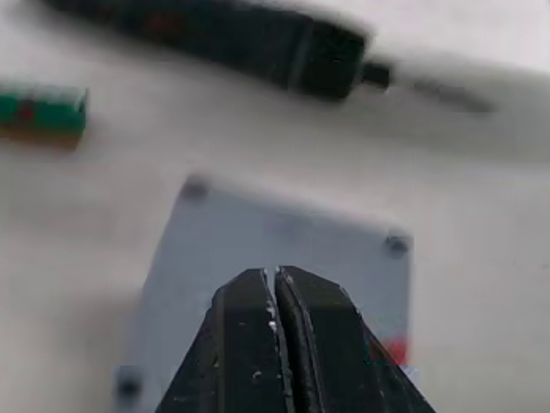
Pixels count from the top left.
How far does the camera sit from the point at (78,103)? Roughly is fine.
246 mm
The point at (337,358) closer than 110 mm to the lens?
yep
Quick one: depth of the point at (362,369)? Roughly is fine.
69 mm
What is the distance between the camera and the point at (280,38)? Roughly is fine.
285 mm
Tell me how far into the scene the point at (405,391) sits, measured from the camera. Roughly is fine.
68 mm
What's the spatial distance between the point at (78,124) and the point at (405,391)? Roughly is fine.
211 mm
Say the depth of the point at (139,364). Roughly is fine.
143 mm
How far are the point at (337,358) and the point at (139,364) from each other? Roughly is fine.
86 mm
